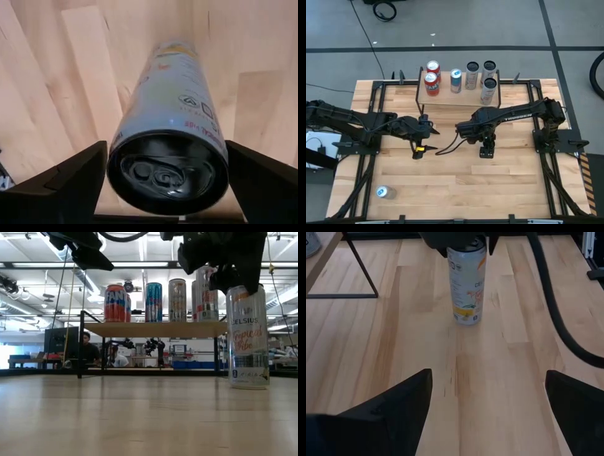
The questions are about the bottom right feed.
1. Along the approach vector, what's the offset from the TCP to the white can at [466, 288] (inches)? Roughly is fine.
9
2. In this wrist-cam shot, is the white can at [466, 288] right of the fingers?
no
